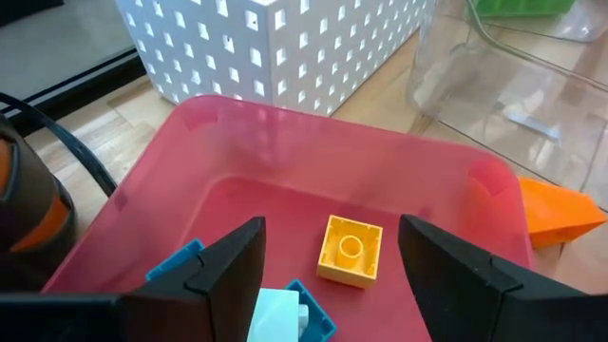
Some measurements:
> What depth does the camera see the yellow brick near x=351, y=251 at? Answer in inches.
7.0
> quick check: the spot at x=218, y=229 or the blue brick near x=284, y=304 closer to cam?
blue brick near x=284, y=304
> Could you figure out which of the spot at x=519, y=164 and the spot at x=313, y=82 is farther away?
spot at x=519, y=164
